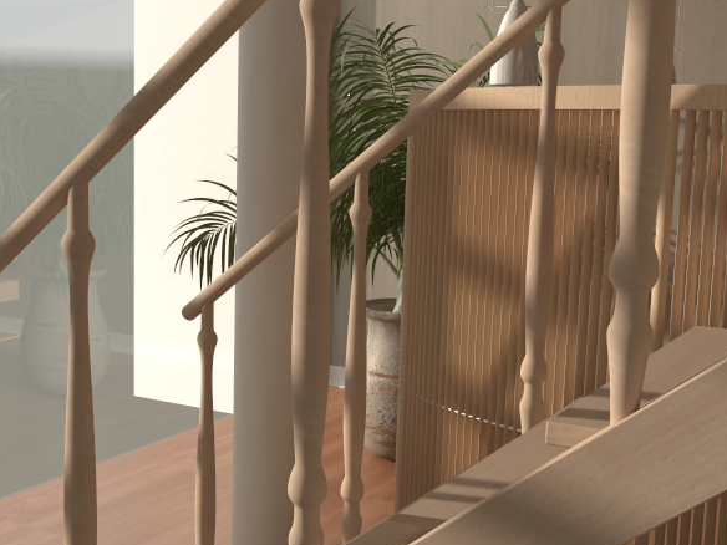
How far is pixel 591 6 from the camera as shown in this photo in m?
5.81

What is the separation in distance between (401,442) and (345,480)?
1.34ft

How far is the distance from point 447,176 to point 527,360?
591mm

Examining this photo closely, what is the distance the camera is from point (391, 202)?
16.2ft

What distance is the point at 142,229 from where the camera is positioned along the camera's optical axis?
16.8 feet

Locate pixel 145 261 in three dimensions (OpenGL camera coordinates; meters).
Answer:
(-1.03, 0.05, -5.16)

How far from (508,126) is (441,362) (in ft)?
2.00

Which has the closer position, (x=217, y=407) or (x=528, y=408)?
(x=528, y=408)

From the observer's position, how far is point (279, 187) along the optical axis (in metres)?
2.88

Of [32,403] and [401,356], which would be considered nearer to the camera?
[401,356]

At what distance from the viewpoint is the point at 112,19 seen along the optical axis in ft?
15.8

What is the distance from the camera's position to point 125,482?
474 cm

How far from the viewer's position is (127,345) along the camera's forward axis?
510cm

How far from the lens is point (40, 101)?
4.47 metres

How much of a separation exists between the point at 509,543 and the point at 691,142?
121 centimetres

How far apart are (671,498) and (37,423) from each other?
379 cm

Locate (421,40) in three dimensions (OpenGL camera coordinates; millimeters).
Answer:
(320, 1300, -6260)

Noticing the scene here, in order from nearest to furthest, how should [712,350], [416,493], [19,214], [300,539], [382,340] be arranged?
[300,539]
[712,350]
[416,493]
[19,214]
[382,340]

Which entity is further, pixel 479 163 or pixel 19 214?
pixel 19 214

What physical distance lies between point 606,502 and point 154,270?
4153 mm

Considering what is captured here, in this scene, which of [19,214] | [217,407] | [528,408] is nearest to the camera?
[528,408]

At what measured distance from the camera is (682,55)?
5625 mm

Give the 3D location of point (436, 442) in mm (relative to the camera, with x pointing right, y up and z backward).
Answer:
(183, -429, -2803)
